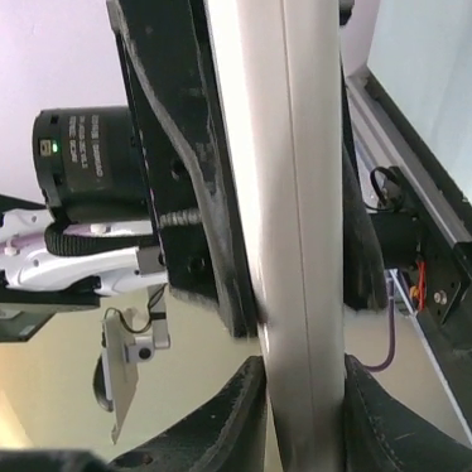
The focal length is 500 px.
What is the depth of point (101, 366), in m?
0.784
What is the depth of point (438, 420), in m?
0.539
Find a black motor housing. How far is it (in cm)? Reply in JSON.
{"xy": [88, 162], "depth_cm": 22.2}
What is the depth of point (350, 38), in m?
0.681
